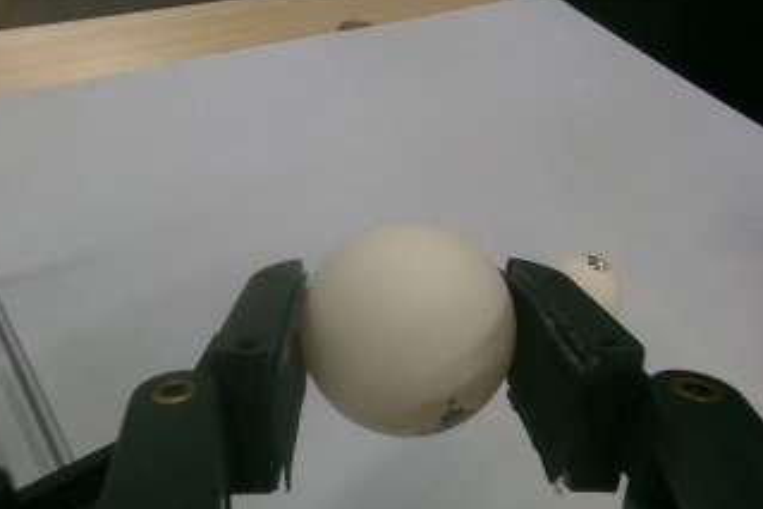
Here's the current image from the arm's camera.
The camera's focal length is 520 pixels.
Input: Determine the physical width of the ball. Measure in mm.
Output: I'd put it at 32 mm.
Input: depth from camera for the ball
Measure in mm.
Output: Maybe 68 mm.
